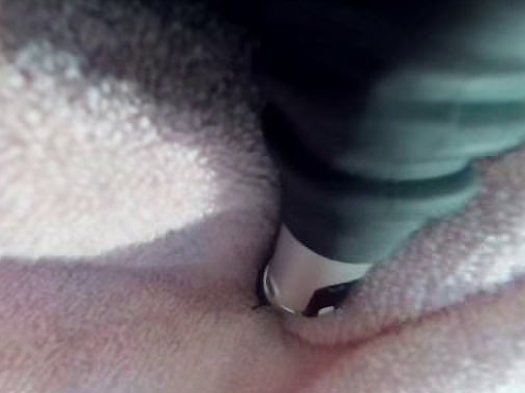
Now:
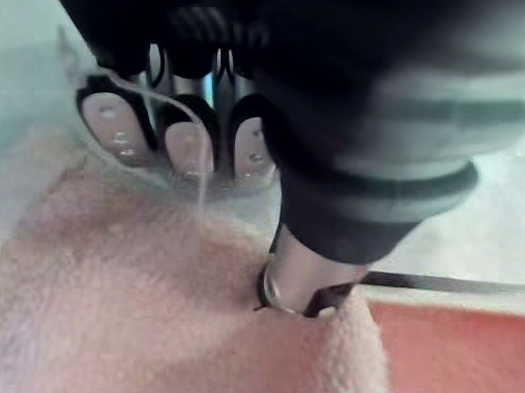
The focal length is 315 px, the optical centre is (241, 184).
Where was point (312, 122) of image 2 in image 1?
on the gripper
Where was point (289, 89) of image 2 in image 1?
on the gripper
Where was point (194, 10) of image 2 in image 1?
moved
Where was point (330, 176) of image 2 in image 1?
on the gripper
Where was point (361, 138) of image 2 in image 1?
on the gripper
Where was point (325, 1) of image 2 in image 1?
on the gripper
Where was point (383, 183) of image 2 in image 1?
on the gripper
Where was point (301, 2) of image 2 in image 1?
on the gripper
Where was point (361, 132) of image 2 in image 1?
on the gripper
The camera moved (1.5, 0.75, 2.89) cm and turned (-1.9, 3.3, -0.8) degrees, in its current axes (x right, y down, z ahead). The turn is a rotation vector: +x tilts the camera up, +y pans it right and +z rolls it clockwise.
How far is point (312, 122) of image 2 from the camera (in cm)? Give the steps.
Match in image 1: it moves with the camera, so can't triangulate
Estimated depth ≈ 8.4 cm
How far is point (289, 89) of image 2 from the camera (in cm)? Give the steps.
Match in image 1: it moves with the camera, so can't triangulate
Estimated depth ≈ 8.2 cm
